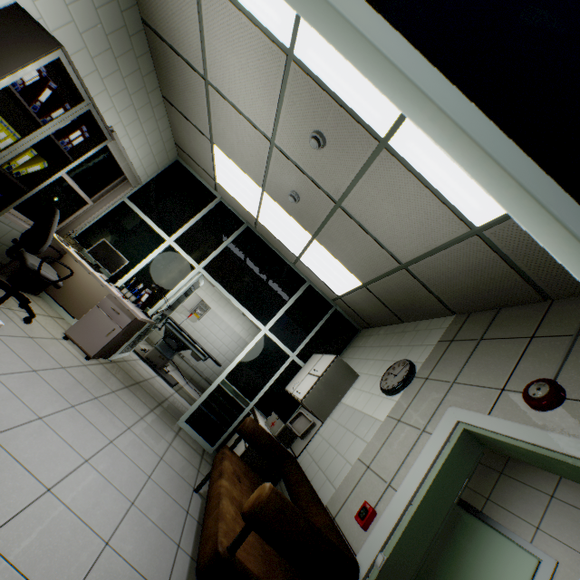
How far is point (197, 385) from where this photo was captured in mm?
8070

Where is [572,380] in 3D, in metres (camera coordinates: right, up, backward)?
(1.64, -0.52, -1.69)

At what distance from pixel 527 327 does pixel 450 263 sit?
2.59 feet

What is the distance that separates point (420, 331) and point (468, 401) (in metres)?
1.52

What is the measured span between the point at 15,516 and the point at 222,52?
374 cm

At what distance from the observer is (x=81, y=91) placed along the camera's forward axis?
107 inches

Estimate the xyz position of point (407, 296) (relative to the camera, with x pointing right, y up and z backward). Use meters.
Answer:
(1.47, -0.09, -3.63)

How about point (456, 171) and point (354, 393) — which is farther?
point (354, 393)

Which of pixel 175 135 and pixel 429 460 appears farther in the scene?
pixel 175 135

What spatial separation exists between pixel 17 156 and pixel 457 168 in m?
3.99

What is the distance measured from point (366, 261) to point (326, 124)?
5.62 feet

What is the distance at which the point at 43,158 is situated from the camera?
3125 millimetres

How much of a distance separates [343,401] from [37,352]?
3584 mm

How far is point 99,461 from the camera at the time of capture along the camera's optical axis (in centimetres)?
242

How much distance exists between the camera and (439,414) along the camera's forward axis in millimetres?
2318

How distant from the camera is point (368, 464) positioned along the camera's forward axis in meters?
2.54

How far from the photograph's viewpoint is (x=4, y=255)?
4078mm

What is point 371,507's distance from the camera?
2098mm

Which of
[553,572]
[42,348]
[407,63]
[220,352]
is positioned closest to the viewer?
[407,63]

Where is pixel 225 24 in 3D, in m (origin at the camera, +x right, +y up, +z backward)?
(-0.55, 2.26, -2.47)

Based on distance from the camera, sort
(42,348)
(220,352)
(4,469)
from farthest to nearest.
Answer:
(220,352) > (42,348) > (4,469)

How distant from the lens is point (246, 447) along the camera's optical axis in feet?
11.8

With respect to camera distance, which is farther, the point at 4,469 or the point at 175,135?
the point at 175,135
